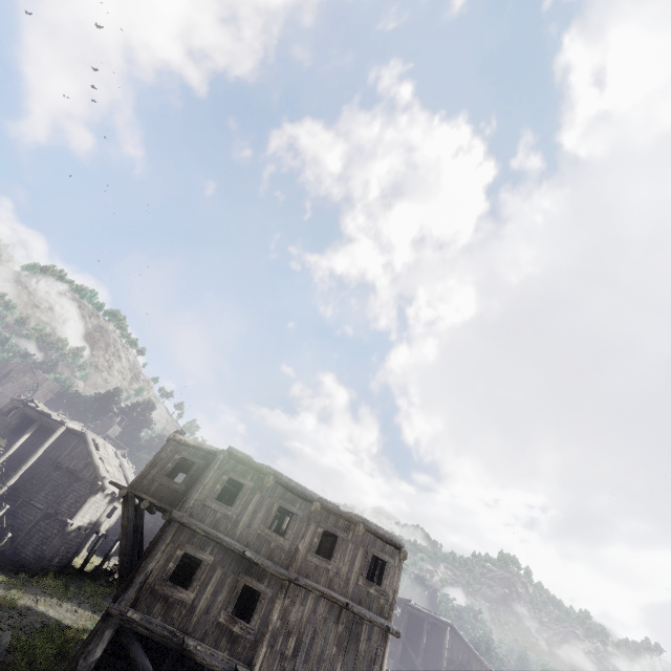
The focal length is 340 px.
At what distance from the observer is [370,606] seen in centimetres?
1314

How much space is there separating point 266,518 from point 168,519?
13.1ft

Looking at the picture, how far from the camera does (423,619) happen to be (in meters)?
38.2

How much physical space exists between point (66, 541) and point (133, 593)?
69.7ft

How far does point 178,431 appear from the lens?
1573 cm

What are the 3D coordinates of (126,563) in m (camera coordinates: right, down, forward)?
(-7.88, 8.59, 12.63)

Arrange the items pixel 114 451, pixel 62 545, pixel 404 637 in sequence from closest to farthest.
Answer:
pixel 62 545
pixel 114 451
pixel 404 637

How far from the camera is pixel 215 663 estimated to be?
34.7 feet

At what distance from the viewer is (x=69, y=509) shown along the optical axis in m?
25.8

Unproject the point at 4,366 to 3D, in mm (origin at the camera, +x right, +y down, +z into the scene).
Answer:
(-59372, 5551, 60219)

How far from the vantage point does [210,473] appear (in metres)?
13.2

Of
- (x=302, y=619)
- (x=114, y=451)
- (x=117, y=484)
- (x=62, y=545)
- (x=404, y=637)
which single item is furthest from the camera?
(x=404, y=637)

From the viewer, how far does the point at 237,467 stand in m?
13.8

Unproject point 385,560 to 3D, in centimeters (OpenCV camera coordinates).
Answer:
(209, 942, 1405)

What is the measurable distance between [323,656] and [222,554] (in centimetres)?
498

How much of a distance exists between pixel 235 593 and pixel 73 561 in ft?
90.6

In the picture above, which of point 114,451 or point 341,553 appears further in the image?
point 114,451

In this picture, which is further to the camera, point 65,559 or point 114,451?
point 114,451

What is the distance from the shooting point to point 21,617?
1756 cm

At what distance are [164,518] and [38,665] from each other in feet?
26.6

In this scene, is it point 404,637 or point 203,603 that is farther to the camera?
point 404,637

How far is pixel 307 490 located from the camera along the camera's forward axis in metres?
14.4

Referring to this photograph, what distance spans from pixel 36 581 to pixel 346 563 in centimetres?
2277
